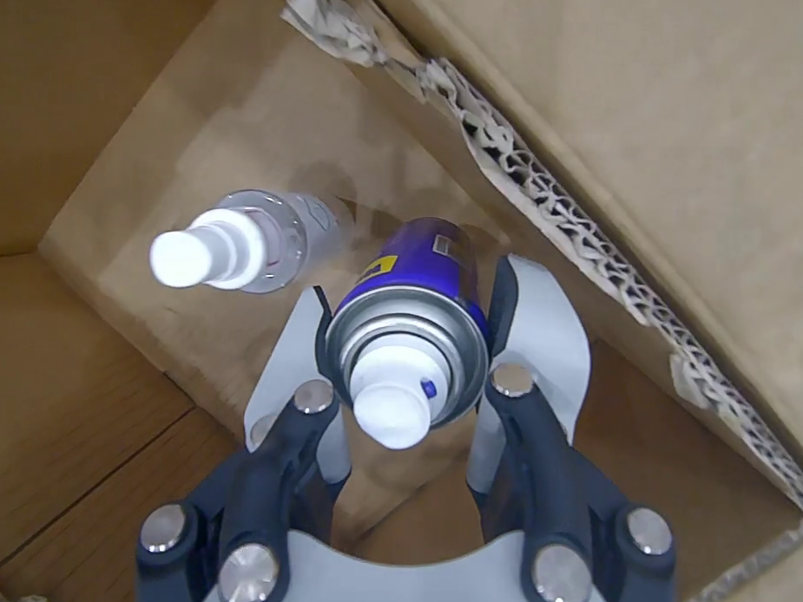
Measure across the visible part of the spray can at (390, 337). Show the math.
Physical span ≈ 3.9 cm
Endpoints: (325, 350), (485, 319)
Apparent span = sqrt((485 - 325)^2 + (350 - 319)^2) = 163 px
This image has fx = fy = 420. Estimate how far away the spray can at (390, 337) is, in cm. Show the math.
Depth = focal length * physical span / apparent span = 420 * 3.9 / 163 = 10.0 cm
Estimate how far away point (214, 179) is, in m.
0.241
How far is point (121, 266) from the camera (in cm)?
25.5
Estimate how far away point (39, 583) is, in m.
0.154
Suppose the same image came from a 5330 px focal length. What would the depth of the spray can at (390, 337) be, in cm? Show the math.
Depth = focal length * physical span / apparent span = 5330 * 3.9 / 163 = 127.5 cm
